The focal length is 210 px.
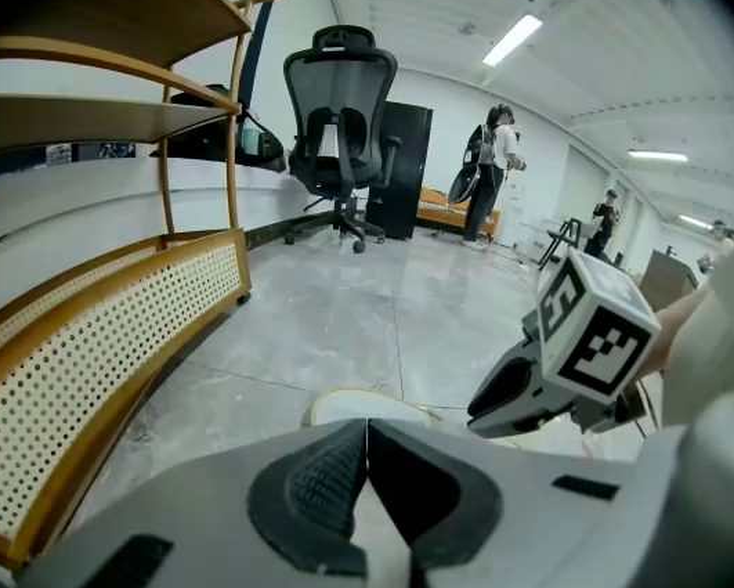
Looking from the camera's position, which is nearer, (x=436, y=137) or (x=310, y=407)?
(x=310, y=407)

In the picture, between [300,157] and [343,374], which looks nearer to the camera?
[343,374]

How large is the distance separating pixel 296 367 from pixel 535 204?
476.0cm

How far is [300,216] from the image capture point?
154.9 centimetres

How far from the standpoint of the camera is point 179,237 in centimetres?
43.9

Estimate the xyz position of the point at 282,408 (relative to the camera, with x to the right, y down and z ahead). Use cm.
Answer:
(-12.6, 17.0, 26.8)

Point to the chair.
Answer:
(340, 111)

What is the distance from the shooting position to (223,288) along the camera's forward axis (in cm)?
38.9

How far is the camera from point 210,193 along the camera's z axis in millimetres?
618

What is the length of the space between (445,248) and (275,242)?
138.9 centimetres

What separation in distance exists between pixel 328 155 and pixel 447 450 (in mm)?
1158

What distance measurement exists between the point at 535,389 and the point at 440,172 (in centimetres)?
400.9

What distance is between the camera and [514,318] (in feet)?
2.21

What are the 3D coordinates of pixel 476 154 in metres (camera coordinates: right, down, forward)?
(1.037, -1.349, 1.690)

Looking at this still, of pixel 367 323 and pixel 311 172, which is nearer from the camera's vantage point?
pixel 367 323

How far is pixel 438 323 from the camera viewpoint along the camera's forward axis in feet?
1.87

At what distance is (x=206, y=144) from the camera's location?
1.727 feet

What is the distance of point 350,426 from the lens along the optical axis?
8.7 cm
